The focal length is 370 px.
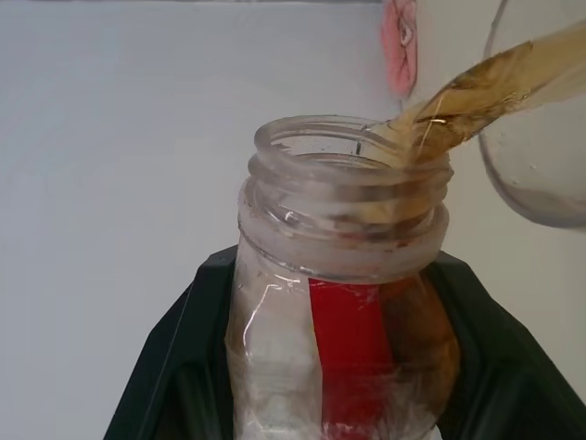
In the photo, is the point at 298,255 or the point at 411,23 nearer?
the point at 298,255

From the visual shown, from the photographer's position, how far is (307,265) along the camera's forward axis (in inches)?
2.53

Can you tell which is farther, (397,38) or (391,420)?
(397,38)

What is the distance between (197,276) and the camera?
0.242ft

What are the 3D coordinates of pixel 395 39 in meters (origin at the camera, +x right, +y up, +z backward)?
(0.174, 0.308, -0.619)

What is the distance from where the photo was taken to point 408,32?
59.2cm

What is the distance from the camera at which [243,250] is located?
0.07 metres

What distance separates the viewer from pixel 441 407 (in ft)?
0.21

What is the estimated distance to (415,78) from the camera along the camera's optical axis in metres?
0.59

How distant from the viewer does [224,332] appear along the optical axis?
0.213 ft

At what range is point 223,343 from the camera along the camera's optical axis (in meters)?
0.06

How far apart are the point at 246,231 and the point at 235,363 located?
0.02 metres

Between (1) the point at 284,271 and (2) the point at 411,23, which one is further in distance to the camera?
(2) the point at 411,23

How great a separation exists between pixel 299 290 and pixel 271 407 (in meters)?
0.02

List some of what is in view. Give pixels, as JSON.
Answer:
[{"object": "clear bottle", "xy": [344, 231]}]

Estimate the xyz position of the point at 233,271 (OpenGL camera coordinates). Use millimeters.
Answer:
(-12, -10, -73)
